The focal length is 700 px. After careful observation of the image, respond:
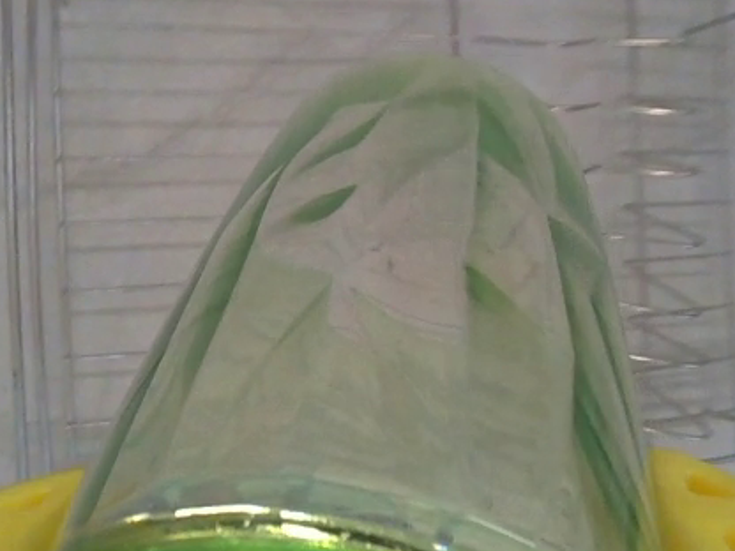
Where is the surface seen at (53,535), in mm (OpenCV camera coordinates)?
(-33, 27, 72)

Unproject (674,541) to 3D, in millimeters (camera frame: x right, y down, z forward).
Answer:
(31, 27, 72)

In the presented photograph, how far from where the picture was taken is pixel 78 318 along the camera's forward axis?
33.0cm

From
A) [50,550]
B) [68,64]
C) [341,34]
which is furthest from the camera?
[341,34]

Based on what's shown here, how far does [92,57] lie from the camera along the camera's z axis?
32.7cm

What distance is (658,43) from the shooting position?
418mm

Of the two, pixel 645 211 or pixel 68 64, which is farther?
pixel 645 211

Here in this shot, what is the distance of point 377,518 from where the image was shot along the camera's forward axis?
0.06m

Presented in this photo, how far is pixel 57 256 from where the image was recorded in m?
0.33

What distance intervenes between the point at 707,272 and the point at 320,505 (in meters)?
0.43

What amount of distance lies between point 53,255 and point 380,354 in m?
0.29

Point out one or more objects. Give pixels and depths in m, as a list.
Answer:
- dish rack (20,168): 0.320 m

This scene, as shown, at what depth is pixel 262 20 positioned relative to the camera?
1.148 feet

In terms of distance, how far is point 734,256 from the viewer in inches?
17.27

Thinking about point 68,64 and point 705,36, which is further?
point 705,36

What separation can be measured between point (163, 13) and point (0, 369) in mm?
190

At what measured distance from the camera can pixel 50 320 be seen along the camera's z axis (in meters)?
0.33

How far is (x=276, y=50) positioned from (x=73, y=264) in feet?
0.48
